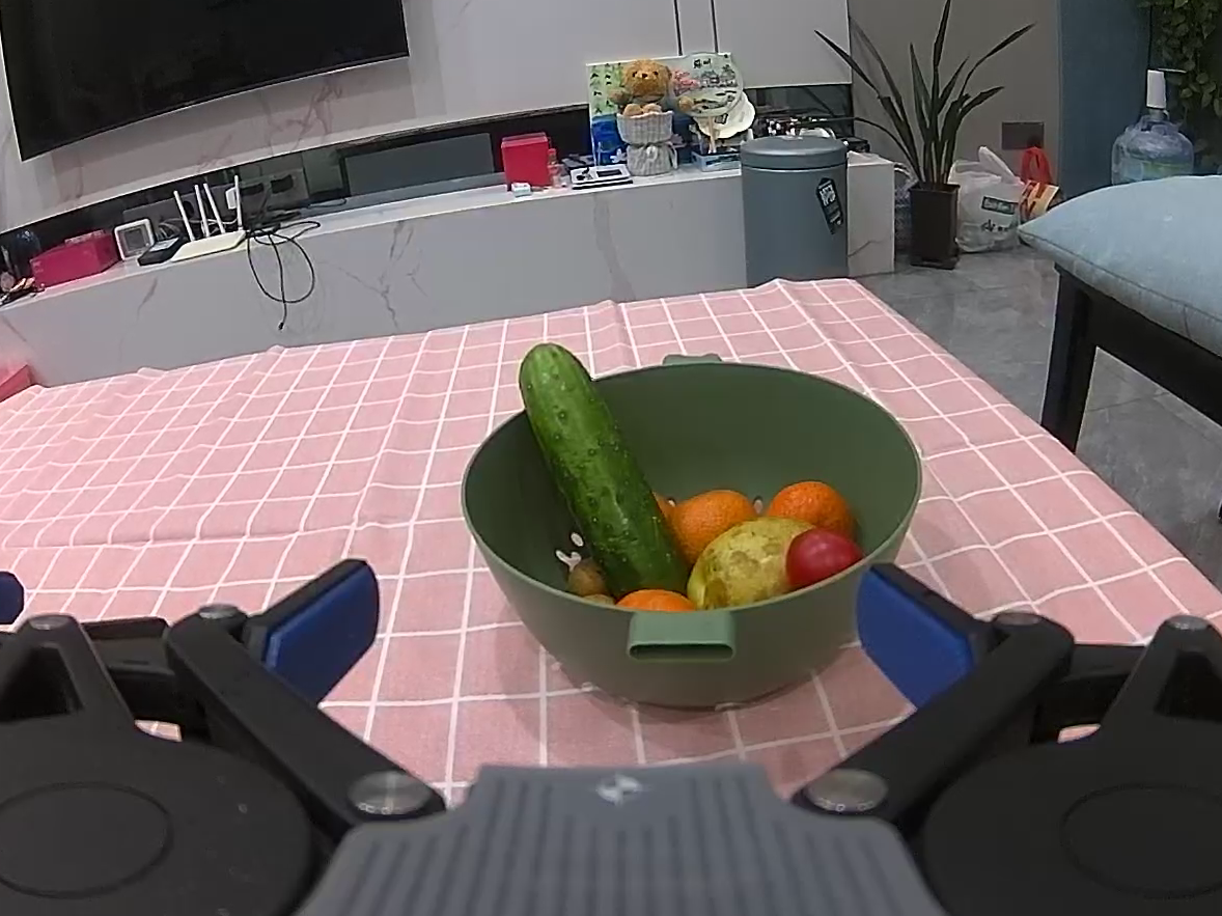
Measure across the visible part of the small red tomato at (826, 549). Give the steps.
Actual size ≈ 2.6 cm
Edge pixels: (786, 568), (849, 539)
Size in pixels = √((849 − 786)² + (568 − 539)²) = 69 px
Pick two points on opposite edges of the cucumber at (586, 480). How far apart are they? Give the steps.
Actual size ≈ 3.8 cm
Edge pixels: (559, 494), (635, 456)
Size in pixels = √((635 − 559)² + (494 − 456)²) = 85 px
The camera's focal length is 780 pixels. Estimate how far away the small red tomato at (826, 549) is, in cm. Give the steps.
Distance = focal length × actual size / size in pixels = 780 × 2.6 / 69 = 29.4 cm
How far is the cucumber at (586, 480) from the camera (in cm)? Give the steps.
Distance = focal length × actual size / size in pixels = 780 × 3.8 / 85 = 34.9 cm
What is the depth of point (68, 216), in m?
1.908
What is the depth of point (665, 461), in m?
0.421
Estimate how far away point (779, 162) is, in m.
1.624
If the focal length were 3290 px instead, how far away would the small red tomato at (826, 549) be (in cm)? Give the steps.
Distance = focal length × actual size / size in pixels = 3290 × 2.6 / 69 = 124.0 cm
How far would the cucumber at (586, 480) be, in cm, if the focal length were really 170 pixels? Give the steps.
Distance = focal length × actual size / size in pixels = 170 × 3.8 / 85 = 7.6 cm
